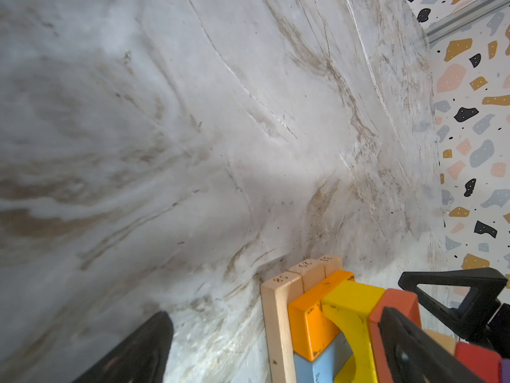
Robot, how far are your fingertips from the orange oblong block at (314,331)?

0.042 meters

